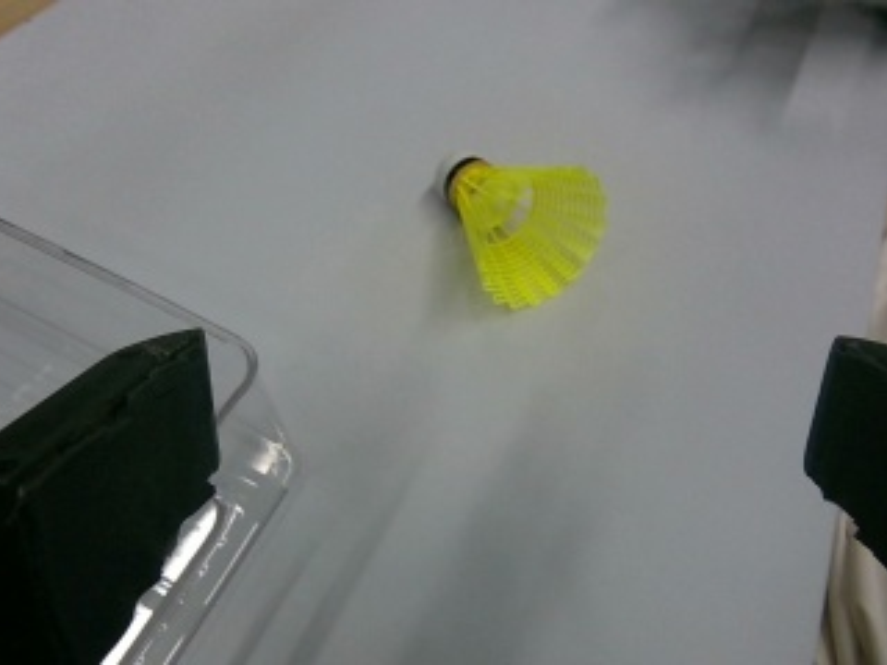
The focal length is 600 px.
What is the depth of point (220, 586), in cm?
20.5
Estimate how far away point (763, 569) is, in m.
0.21
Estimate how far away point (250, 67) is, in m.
0.35
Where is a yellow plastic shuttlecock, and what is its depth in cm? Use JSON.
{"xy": [530, 209], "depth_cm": 28.0}
